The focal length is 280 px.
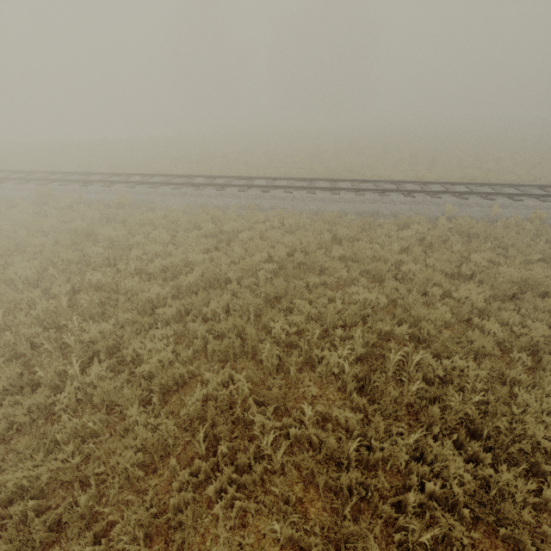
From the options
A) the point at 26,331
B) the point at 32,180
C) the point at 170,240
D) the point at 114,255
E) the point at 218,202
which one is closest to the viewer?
the point at 26,331

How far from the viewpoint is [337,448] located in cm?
392

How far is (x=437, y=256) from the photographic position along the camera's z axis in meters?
8.10

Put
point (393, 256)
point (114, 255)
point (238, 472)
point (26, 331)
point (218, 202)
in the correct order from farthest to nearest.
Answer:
1. point (218, 202)
2. point (114, 255)
3. point (393, 256)
4. point (26, 331)
5. point (238, 472)

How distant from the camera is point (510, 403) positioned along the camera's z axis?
14.4ft

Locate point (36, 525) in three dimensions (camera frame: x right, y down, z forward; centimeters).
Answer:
(-287, 300, 331)

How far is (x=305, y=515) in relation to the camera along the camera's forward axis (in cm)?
355

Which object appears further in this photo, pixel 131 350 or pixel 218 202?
pixel 218 202

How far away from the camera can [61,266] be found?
7590 mm

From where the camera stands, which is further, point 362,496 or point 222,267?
point 222,267

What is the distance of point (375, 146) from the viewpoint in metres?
25.9

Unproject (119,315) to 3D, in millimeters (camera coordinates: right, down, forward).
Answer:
(-3379, 866, 5957)

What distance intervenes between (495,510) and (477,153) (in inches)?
1008

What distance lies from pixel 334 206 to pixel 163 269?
7.33 metres

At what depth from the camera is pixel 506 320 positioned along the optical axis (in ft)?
20.5

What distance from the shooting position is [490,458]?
12.5 feet

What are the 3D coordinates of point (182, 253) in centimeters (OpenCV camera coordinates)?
(-306, -72, 902)

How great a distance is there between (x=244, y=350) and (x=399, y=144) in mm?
28310

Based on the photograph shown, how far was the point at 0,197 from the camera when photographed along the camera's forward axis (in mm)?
13227

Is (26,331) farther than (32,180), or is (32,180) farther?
(32,180)
